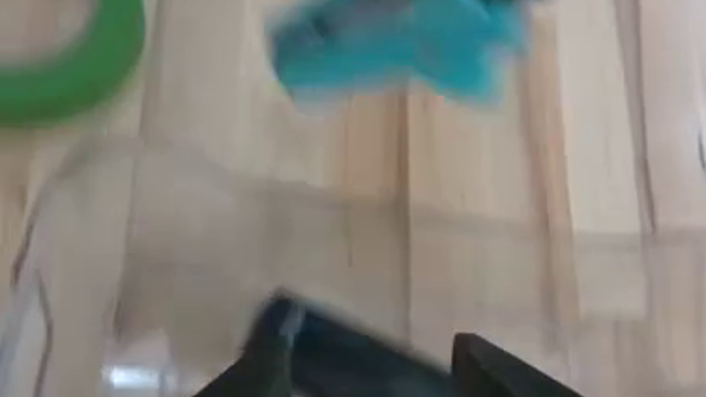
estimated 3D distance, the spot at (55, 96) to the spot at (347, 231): 151 millimetres
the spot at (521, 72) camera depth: 368 millimetres
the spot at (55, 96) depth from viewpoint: 274 millimetres
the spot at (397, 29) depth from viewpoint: 126 millimetres
